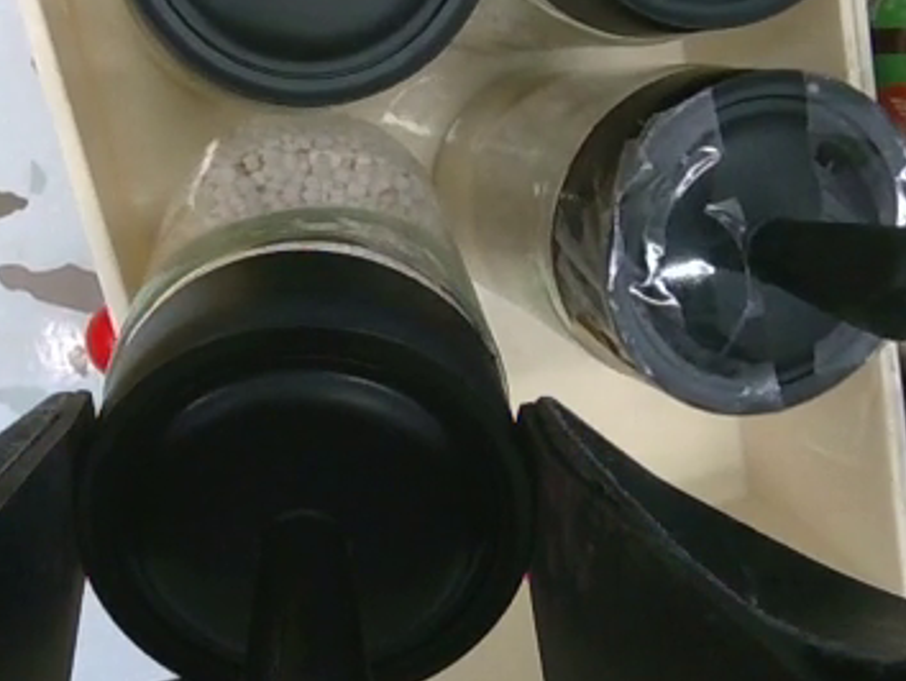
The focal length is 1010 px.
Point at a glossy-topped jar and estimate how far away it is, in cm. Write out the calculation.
Position in the image: (305, 503)
Opposite edges: (105, 383), (527, 546)
Size in pixels = sqrt((527 - 105)^2 + (546 - 383)^2) = 452 px
Real size ≈ 5.7 cm
Distance = focal length * real size / size in pixels = 1010 * 5.7 / 452 = 12.7 cm
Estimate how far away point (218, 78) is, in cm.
15.3
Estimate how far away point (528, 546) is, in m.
0.127
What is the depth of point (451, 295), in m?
0.145
